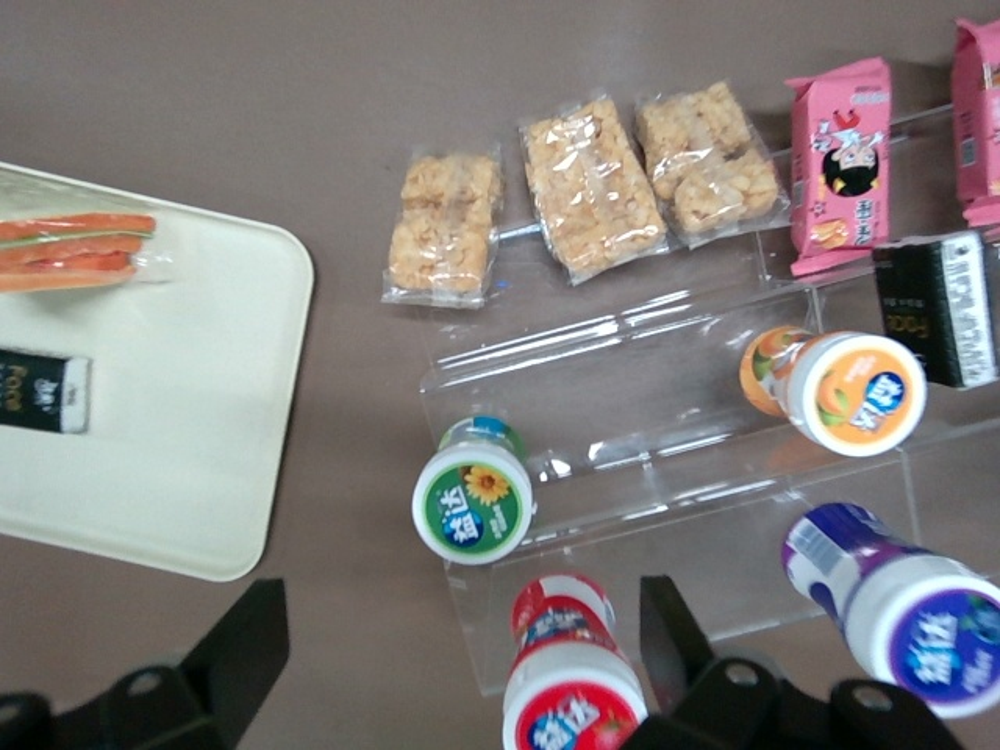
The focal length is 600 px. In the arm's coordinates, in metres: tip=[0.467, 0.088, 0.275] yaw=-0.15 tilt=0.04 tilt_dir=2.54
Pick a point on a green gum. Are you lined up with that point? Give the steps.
Green gum: at (471, 497)
Going straight down, the gripper lands at: (494, 465)
Gap right in the picture ≈ -0.011 m
Gap up in the picture ≈ -0.015 m
Picture right, in the arm's axes = (cos(yaw), sin(yaw)) = (cos(-0.15), sin(-0.15)) = (0.989, -0.149)
Picture up, in the arm's axes = (-sin(yaw), cos(yaw)) = (0.149, 0.989)
Move = gap right * picture right + gap up * picture up = -0.011 * (0.989, -0.149) + (-0.015) * (0.149, 0.989) = (-0.013, -0.013) m
Target = tip + move = (0.467, 0.088) + (-0.013, -0.013) = (0.454, 0.075) m
Length of the move = sqrt((-0.013)^2 + (-0.013)^2) = 0.018 m
Lined up (within 0.02 m)? 0.018 < 0.02, so yes
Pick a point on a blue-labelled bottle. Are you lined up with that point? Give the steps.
Blue-labelled bottle: at (900, 600)
Going straight down, the gripper lands at: (494, 465)
Gap right in the picture ≈ 0.146 m
Gap up in the picture ≈ -0.036 m
Picture right, in the arm's axes = (cos(yaw), sin(yaw)) = (cos(-0.15), sin(-0.15)) = (0.989, -0.149)
Picture up, in the arm's axes = (-sin(yaw), cos(yaw)) = (0.149, 0.989)
Move = gap right * picture right + gap up * picture up = 0.146 * (0.989, -0.149) + (-0.036) * (0.149, 0.989) = (0.139, -0.057) m
Target = tip + move = (0.467, 0.088) + (0.139, -0.057) = (0.606, 0.031) m
Length of the move = sqrt(0.139^2 + (-0.057)^2) = 0.150 m
Lined up (within 0.02 m)? 0.150 >= 0.02, so no
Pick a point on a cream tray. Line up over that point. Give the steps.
Cream tray: at (174, 407)
Going straight down, the gripper lands at: (494, 465)
Gap right in the picture ≈ -0.245 m
Gap up in the picture ≈ 0.003 m
Picture right, in the arm's axes = (cos(yaw), sin(yaw)) = (cos(-0.15), sin(-0.15)) = (0.989, -0.149)
Picture up, in the arm's axes = (-sin(yaw), cos(yaw)) = (0.149, 0.989)
Move = gap right * picture right + gap up * picture up = -0.245 * (0.989, -0.149) + 0.003 * (0.149, 0.989) = (-0.242, 0.039) m
Target = tip + move = (0.467, 0.088) + (-0.242, 0.039) = (0.225, 0.127) m
Length of the move = sqrt((-0.242)^2 + 0.039^2) = 0.245 m
Lined up before the move (within 0.02 m)? 0.245 >= 0.02, so no
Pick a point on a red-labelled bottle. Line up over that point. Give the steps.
Red-labelled bottle: at (572, 688)
Going straight down, the gripper lands at: (494, 465)
Gap right in the picture ≈ 0.029 m
Gap up in the picture ≈ -0.066 m
Picture right, in the arm's axes = (cos(yaw), sin(yaw)) = (cos(-0.15), sin(-0.15)) = (0.989, -0.149)
Picture up, in the arm's axes = (-sin(yaw), cos(yaw)) = (0.149, 0.989)
Move = gap right * picture right + gap up * picture up = 0.029 * (0.989, -0.149) + (-0.066) * (0.149, 0.989) = (0.019, -0.070) m
Target = tip + move = (0.467, 0.088) + (0.019, -0.070) = (0.486, 0.018) m
Length of the move = sqrt(0.019^2 + (-0.070)^2) = 0.073 m
Lined up before the move (within 0.02 m)? 0.073 >= 0.02, so no
